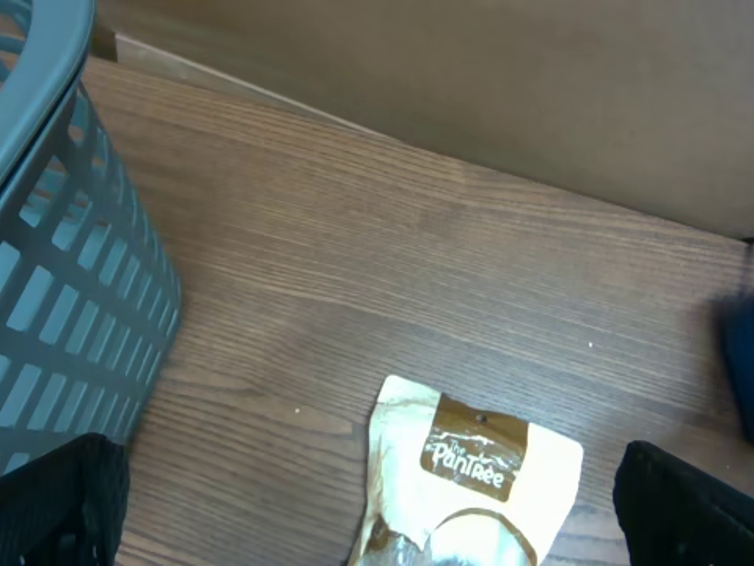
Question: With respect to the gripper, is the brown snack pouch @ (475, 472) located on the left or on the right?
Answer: right

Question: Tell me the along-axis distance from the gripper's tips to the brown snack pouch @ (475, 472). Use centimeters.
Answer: 19.2

